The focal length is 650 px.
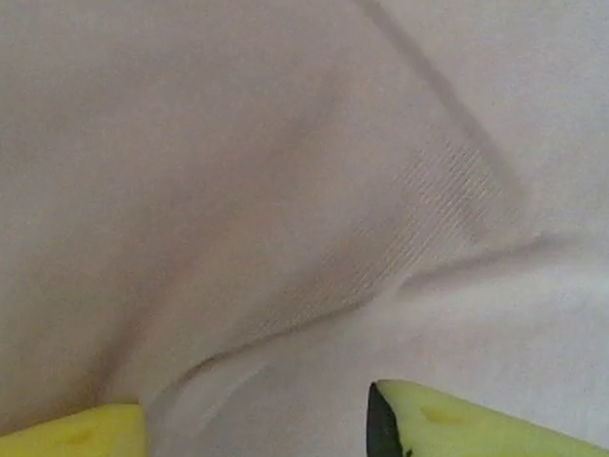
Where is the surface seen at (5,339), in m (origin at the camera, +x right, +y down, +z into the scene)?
(-0.046, 0.017, 0.097)

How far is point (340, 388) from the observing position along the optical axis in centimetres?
11.7

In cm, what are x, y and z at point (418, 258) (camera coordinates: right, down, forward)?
(1.9, 0.5, 11.4)

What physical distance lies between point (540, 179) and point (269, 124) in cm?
4.9

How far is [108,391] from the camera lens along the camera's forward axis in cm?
10.5

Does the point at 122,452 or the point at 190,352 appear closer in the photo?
the point at 122,452

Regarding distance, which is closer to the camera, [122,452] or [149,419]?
[122,452]

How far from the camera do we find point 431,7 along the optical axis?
0.101 meters

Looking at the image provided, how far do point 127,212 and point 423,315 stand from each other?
0.055 meters

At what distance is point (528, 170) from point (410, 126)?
2.4cm

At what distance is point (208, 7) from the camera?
0.091 meters

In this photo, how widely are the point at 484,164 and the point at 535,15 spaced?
0.025 m

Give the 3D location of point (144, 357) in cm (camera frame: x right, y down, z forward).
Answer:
(-2.6, 2.1, 10.5)

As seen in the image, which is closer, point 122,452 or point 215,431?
point 122,452

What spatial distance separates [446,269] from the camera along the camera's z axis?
0.116m

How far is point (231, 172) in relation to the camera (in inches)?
3.92

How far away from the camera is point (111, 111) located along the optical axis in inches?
3.60

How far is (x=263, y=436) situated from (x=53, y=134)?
63 mm

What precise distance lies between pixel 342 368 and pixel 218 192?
39 mm

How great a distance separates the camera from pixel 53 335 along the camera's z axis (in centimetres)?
9.9

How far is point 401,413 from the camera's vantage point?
3.22 inches
